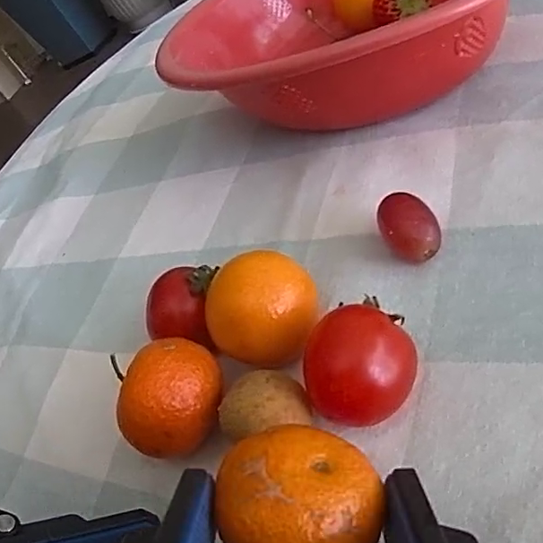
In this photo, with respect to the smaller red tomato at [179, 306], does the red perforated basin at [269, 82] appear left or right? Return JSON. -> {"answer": "right"}
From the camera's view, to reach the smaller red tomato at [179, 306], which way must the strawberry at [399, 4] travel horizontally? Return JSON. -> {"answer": "left"}
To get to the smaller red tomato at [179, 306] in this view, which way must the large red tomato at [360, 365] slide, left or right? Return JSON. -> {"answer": "left"}
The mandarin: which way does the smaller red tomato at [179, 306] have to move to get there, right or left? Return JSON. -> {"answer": "right"}
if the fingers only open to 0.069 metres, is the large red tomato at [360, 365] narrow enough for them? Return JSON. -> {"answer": true}
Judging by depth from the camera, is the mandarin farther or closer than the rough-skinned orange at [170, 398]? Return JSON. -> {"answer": "closer"}
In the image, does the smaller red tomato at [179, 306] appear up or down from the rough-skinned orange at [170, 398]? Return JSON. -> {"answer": "up"}
